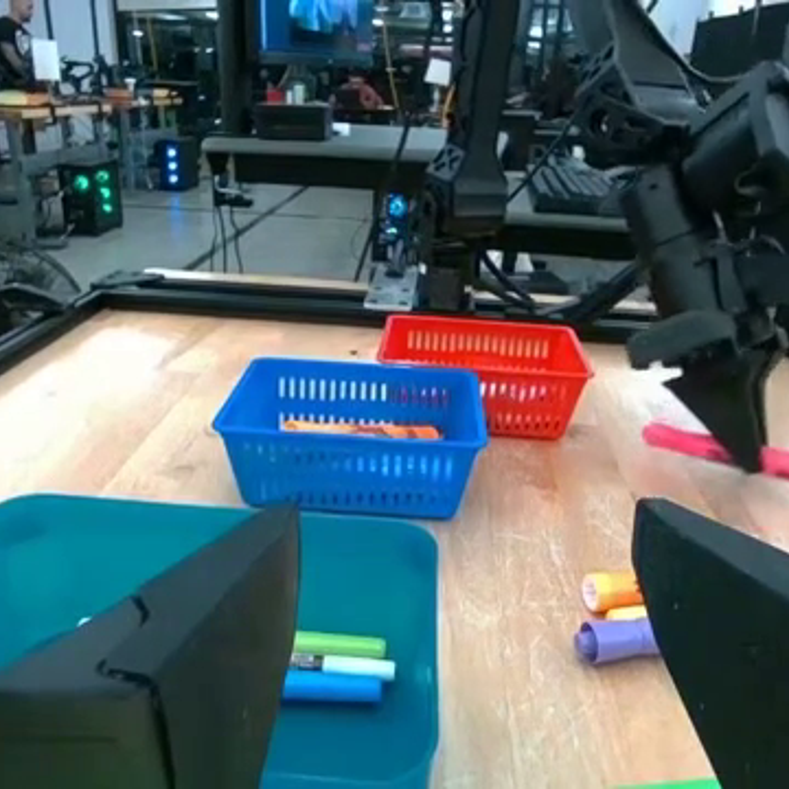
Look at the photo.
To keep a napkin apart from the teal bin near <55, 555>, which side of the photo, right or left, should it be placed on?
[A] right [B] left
[A]
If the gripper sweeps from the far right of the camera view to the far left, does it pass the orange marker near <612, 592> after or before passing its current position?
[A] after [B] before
[B]
